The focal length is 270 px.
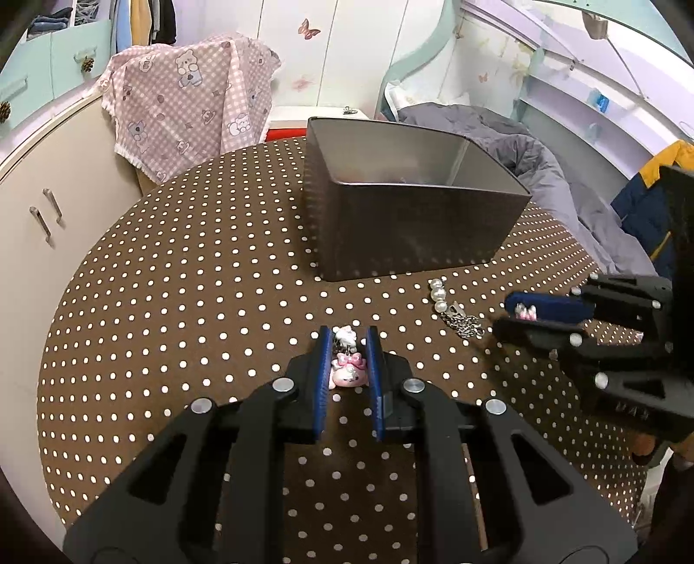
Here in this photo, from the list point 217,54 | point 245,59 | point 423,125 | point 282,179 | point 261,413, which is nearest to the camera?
point 261,413

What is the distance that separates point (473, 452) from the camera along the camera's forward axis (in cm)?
6.0

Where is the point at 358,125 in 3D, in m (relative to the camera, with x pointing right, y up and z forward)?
(0.007, 0.105, 0.177)

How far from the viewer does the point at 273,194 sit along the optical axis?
0.209 metres

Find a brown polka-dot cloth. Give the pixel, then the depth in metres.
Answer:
[174,304], 0.130 metres

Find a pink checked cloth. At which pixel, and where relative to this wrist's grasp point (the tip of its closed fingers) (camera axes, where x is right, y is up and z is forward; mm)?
(191,104), offset (-501, 555, 496)

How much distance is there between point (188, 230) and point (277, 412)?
0.508ft

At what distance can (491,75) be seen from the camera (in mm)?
1336

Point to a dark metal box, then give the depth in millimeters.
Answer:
[408, 217], 135 millimeters

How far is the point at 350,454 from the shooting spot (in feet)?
0.319

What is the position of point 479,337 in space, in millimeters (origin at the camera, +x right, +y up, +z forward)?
(81, -43, 148)

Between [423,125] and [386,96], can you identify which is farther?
[386,96]

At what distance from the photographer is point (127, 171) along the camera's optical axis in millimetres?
699

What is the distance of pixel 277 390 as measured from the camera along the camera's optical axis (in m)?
0.075

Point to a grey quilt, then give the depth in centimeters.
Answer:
[521,148], 86.1 centimeters

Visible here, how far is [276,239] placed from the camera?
6.95 inches

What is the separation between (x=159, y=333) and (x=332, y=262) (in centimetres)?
10.7

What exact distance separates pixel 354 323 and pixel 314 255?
0.054 m

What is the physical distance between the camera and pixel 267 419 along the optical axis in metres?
0.062

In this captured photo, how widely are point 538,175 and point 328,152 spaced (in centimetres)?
92.4

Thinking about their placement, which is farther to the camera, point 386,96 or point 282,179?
point 386,96
